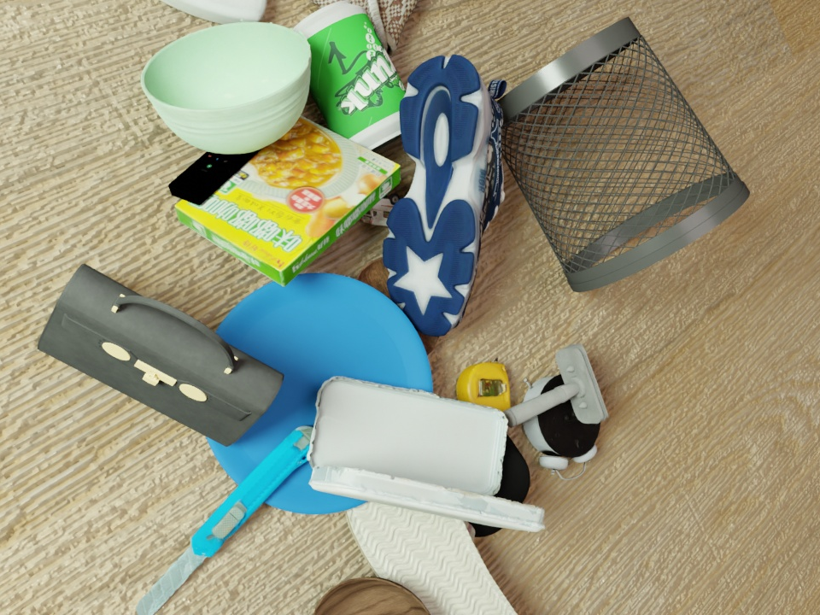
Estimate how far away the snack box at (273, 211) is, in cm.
72.8
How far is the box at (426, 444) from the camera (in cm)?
70.2
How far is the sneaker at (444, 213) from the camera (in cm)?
79.1
